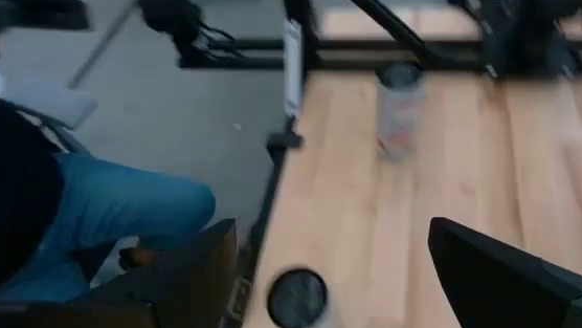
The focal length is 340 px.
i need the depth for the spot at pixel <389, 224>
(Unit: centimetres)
45.3 centimetres.
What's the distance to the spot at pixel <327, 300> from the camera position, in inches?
10.8 inches.
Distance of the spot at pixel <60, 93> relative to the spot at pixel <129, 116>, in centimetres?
111.1 centimetres.
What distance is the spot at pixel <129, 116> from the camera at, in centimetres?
188.5 centimetres.
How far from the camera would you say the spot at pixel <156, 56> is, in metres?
2.146 metres.
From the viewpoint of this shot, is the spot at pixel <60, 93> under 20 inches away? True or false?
False.
